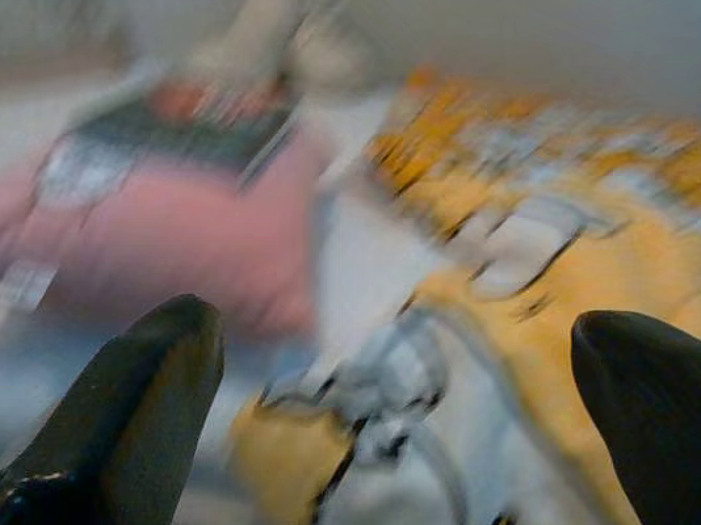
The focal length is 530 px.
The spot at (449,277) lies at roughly 0.45 m from the camera.
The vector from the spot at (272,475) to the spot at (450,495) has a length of 0.11 m.
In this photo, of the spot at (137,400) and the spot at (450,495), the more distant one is the spot at (450,495).
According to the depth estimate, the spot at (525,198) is 0.53 m from the camera.
